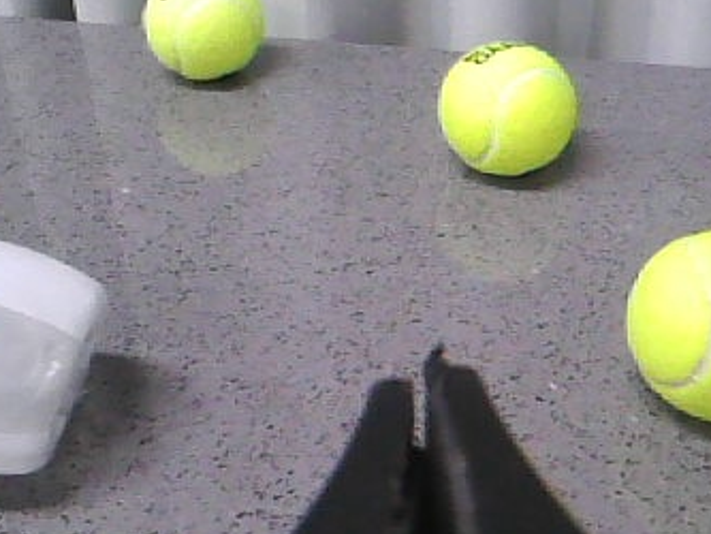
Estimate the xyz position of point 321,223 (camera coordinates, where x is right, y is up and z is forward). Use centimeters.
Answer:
(-1.6, 2.1, 49.1)

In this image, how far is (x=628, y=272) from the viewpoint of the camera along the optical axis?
44.9cm

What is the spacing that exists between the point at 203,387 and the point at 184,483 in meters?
0.05

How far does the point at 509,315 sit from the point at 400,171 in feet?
0.42

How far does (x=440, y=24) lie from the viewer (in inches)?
25.99

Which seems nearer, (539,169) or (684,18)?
(539,169)

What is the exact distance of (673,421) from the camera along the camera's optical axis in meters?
0.37

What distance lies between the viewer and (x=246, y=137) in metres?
0.57

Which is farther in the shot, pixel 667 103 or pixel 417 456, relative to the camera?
pixel 667 103

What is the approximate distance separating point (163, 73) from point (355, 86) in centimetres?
12.0

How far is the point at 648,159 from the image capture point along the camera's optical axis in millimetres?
532

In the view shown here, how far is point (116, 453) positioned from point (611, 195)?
0.26m

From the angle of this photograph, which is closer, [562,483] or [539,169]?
[562,483]

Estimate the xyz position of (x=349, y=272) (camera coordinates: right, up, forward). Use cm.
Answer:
(-0.3, -0.2, 45.7)

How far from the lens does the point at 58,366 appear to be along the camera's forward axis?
32.2cm

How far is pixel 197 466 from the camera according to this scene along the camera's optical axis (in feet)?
1.20

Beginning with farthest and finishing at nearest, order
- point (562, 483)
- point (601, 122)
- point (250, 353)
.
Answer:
point (601, 122) > point (250, 353) > point (562, 483)

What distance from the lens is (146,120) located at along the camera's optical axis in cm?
58.8

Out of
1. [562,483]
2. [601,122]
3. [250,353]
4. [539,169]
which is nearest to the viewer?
[562,483]

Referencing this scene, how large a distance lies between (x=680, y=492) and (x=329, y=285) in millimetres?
170

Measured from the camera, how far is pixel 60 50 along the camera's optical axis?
67.5cm

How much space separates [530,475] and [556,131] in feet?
1.37

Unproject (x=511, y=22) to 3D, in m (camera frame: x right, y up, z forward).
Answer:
(0.097, 0.152, 0.638)
